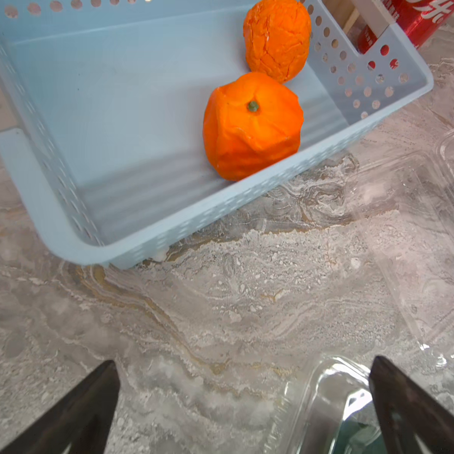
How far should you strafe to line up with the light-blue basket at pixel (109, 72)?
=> Best guess: 11.6cm left.
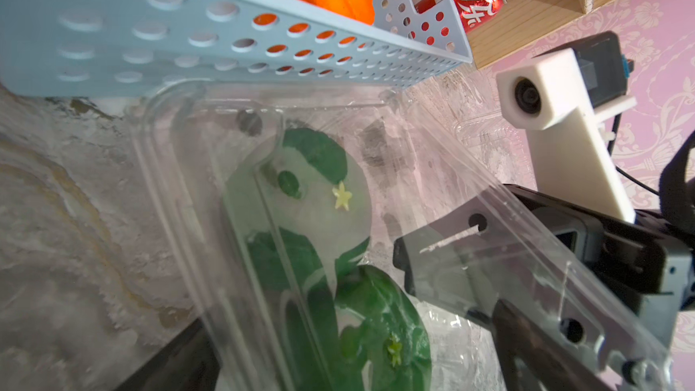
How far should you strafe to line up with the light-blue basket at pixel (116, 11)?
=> Best guess: 6.3cm left.
